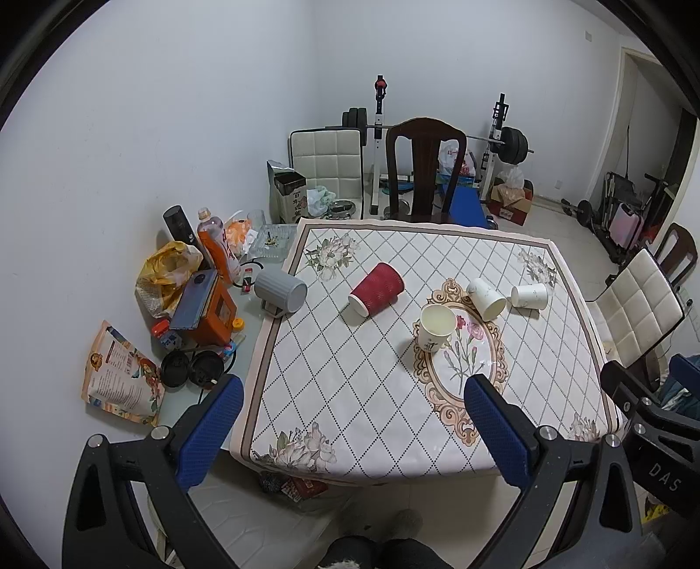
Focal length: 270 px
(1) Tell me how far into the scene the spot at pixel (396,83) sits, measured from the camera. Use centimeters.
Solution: 174.7cm
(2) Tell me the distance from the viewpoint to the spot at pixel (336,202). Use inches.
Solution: 57.9in
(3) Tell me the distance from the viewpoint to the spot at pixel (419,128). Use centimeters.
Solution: 112.6cm
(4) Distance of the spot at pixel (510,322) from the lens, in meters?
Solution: 0.590m
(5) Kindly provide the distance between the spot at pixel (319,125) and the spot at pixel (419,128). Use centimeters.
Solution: 121.9cm
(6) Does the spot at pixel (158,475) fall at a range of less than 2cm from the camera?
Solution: nope
